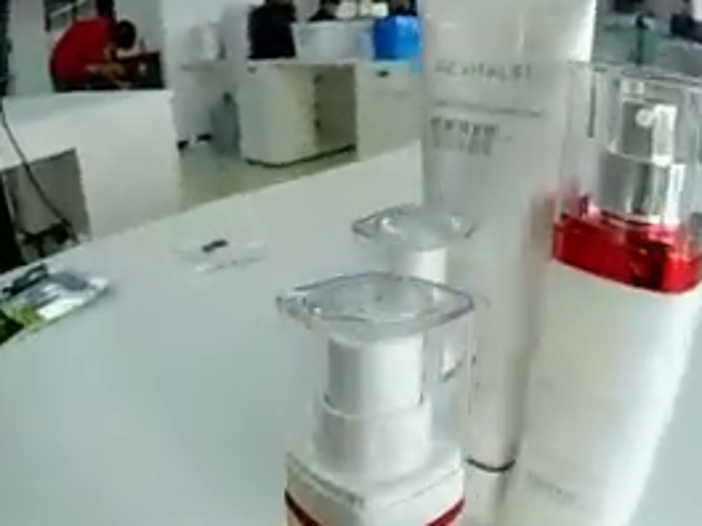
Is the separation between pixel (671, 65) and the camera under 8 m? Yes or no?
Yes

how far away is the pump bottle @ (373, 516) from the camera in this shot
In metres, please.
0.082 m

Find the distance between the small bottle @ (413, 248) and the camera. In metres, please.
0.142 m

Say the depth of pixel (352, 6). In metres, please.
5.230 m

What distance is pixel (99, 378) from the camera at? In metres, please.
0.298 m

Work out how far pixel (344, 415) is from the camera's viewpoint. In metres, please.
0.082 m

